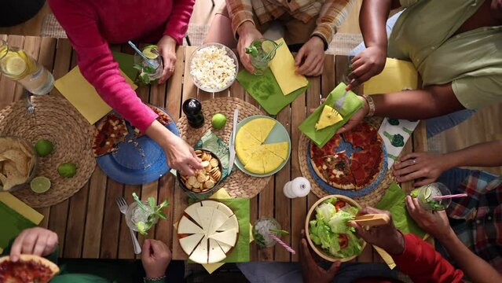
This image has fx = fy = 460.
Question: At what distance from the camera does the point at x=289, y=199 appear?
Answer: roughly 5.3ft

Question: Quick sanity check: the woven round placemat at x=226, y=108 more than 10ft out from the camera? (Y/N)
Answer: N

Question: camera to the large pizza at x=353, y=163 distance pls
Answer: roughly 5.4ft

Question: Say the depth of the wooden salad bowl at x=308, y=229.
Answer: roughly 5.1ft

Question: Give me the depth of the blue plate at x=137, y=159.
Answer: roughly 5.3ft

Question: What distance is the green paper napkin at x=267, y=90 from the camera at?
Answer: roughly 5.6ft

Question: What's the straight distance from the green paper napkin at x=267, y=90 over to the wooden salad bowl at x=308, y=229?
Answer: roughly 1.7ft

